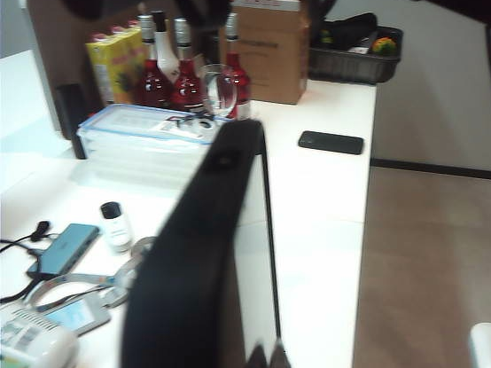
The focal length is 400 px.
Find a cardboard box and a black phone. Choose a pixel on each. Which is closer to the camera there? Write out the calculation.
Cardboard box: pixel (272, 48), depth ≈ 116.4 cm
Black phone: pixel (312, 139), depth ≈ 103.9 cm
Depths: 103.9 < 116.4
Closer to the camera: black phone
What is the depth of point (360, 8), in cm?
206.9
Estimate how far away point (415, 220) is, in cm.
205.5
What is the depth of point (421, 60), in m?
2.136
